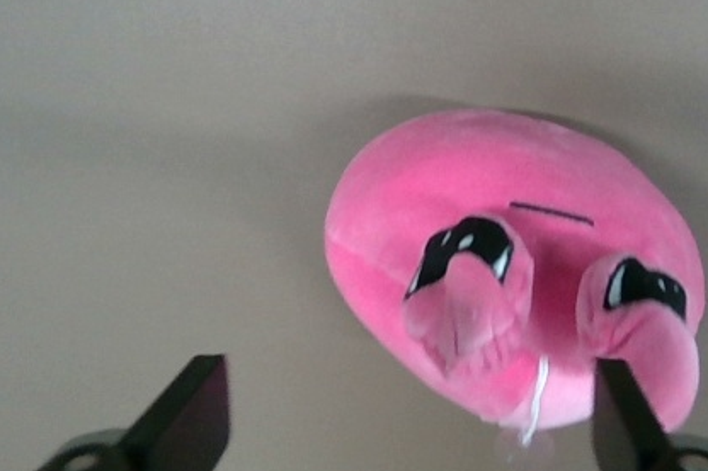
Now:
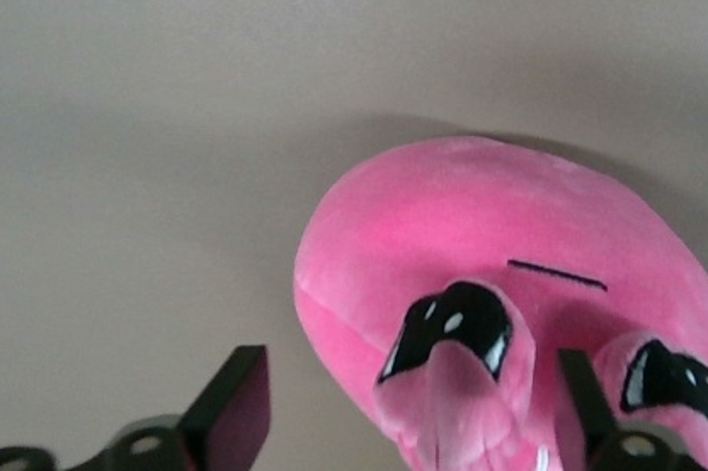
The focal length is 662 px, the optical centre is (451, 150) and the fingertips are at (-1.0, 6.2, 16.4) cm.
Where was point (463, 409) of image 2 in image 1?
[475, 304]
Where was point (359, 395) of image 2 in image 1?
[386, 330]
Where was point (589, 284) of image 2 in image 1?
[578, 220]
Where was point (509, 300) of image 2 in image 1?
[511, 228]
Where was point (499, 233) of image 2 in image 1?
[502, 181]
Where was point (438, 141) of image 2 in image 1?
[447, 112]
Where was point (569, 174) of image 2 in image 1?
[561, 135]
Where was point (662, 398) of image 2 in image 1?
[636, 296]
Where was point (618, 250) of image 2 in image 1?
[603, 194]
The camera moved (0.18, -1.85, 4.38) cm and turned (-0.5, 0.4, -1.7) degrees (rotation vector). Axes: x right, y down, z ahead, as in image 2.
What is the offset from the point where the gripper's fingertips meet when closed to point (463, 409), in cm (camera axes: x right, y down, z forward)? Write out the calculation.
Match in image 1: (475, 304)
Lens distortion: small
With the camera's turn undone = (475, 304) rotated by (0.5, -0.4, 1.7) degrees = (466, 298)
Disparity in y = 298 - 409 = -111 px
Pixels from centre = 298 - 150 = 148 px
Depth = (focal length * move down - pixels from centre * move ahead) / disparity = (662 * (-1.85) - 148 * 4.38) / (-111) = (-1224.7 - 648.24) / (-111) = -1872.94 / (-111) = 16.9 cm
Right of the camera = (x - centre x) * depth / focal length = (463 - 451) * 16.9 / 662 = 0.3 cm
Down from the camera = (y - centre y) * depth / focal length = (409 - 150) * 16.9 / 662 = 6.6 cm
Offset = (right, down, depth) - fingertips = (0.3, 6.6, 16.9) - (-1.0, 6.2, 16.4) = (1.3, 0.4, 0.5) cm
Between the fingers? yes
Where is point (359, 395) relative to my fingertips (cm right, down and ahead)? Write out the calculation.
Match in image 1: (386, 330)
Lens distortion: small
With the camera's turn undone = (386, 330) rotated by (0.5, -0.4, 1.7) degrees = (376, 322)
Disparity in y = 322 - 395 = -73 px
Pixels from centre = 322 - 150 = 172 px
Depth = (focal length * move down - pixels from centre * move ahead) / disparity = (662 * (-1.85) - 172 * 4.38) / (-73) = (-1224.7 - 753.36) / (-73) = -1978.06 / (-73) = 27.1 cm
Right of the camera = (x - centre x) * depth / focal length = (359 - 451) * 27.1 / 662 = -3.8 cm
Down from the camera = (y - centre y) * depth / focal length = (395 - 150) * 27.1 / 662 = 10.0 cm
Offset = (right, down, depth) - fingertips = (-3.8, 10.0, 27.1) - (-1.0, 6.2, 16.4) = (-2.8, 3.8, 10.7) cm
Between the fingers? no
